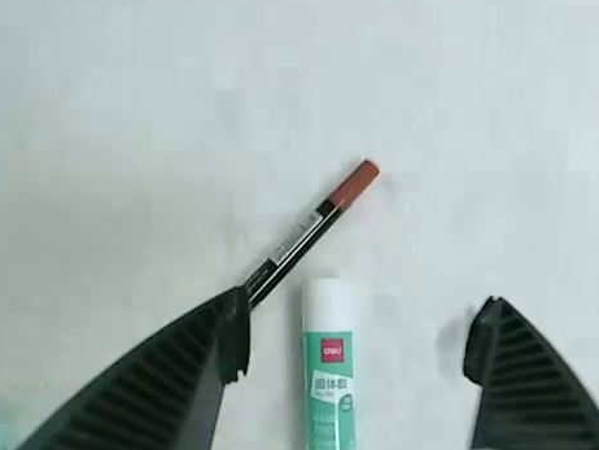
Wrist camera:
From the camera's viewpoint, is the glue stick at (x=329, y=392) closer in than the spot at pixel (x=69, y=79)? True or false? True.
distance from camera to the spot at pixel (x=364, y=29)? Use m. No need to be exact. ~0.27 m.
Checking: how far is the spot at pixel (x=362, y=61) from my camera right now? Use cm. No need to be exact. ~26 cm.
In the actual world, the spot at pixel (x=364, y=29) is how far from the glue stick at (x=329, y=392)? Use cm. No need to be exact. ~16 cm.
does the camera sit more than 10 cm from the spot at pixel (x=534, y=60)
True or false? True.
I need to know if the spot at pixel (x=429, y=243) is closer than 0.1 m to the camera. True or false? False.
